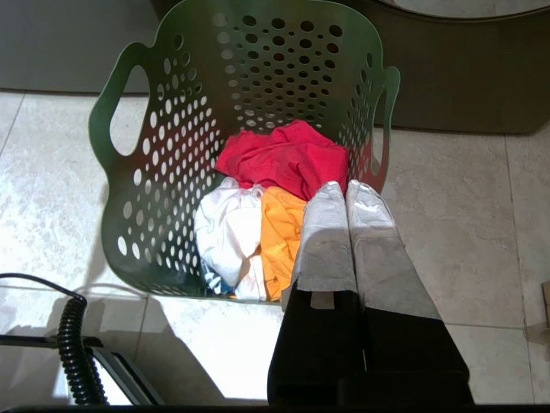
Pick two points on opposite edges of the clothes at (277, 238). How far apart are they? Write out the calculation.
Physical size ≈ 17.0 cm
Edge pixels: (267, 300), (285, 190)
Apparent size = √((285 - 267)² + (300 - 190)²) = 111 px
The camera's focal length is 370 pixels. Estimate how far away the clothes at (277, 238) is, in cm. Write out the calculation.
Depth = focal length · physical size / apparent size = 370 · 17.0 / 111 = 56.7 cm
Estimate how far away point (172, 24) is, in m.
0.461
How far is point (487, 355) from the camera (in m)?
0.627
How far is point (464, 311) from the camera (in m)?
0.648
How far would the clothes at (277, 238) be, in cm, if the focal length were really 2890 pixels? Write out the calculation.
Depth = focal length · physical size / apparent size = 2890 · 17.0 / 111 = 442.6 cm
